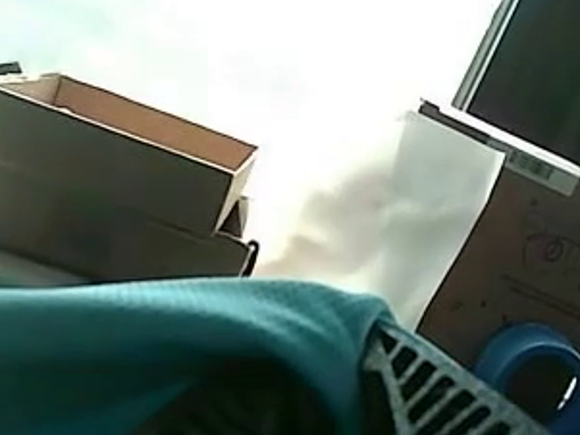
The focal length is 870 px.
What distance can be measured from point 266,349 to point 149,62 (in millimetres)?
940

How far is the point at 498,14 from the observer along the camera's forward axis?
984mm

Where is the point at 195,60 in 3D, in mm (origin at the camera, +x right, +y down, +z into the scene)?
(-109, -182, 1026)

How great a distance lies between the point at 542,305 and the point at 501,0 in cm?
43.0

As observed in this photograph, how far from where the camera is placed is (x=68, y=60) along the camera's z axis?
1030mm

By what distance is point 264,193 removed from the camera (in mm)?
824

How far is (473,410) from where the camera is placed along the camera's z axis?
10.8cm

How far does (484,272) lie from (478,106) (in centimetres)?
32.2

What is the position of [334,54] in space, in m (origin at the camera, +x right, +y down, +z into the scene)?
(0.052, -0.191, 1.020)

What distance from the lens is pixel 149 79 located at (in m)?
1.03

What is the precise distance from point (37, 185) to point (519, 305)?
0.38 m

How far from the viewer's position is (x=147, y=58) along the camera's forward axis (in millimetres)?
1028

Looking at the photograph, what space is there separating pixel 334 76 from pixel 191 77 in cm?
16.5

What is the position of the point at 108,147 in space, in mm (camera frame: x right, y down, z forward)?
(-121, -48, 607)

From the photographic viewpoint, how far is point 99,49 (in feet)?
3.37

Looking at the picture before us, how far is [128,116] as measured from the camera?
788mm

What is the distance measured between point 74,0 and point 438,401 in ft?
3.23

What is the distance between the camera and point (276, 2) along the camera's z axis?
1.01 meters
